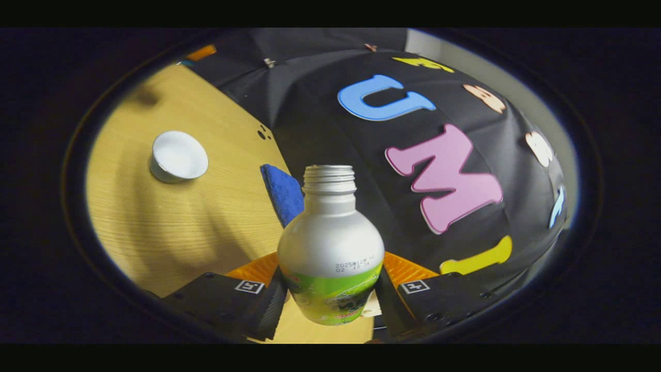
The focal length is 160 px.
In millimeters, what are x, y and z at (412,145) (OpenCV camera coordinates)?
(248, -180, 397)

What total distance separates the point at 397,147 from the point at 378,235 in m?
0.408

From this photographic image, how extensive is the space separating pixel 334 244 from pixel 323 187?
0.037m

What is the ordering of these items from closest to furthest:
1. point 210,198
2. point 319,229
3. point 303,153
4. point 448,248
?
point 319,229 → point 210,198 → point 448,248 → point 303,153

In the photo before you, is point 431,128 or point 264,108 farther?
point 264,108

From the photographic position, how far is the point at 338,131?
0.478m

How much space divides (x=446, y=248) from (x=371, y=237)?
458 mm

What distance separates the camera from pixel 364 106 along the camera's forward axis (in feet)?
1.418

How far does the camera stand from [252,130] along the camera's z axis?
14.95 inches

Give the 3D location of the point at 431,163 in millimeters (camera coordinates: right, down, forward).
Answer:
(301, -118, 379)

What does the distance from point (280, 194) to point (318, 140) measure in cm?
28.9

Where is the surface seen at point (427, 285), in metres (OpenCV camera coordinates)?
(0.057, 0.058, 0.062)

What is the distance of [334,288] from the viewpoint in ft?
0.257

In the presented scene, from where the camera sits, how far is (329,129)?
0.489 metres

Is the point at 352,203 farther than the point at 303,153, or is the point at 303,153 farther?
the point at 303,153

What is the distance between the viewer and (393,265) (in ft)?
0.337

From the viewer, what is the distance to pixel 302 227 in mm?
90

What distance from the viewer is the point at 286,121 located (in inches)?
21.83

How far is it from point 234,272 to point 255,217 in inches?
6.69

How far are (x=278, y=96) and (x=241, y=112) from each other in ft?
0.929

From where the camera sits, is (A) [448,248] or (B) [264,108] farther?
(B) [264,108]

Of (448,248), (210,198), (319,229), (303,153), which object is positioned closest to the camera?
(319,229)

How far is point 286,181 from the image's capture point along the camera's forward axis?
399mm
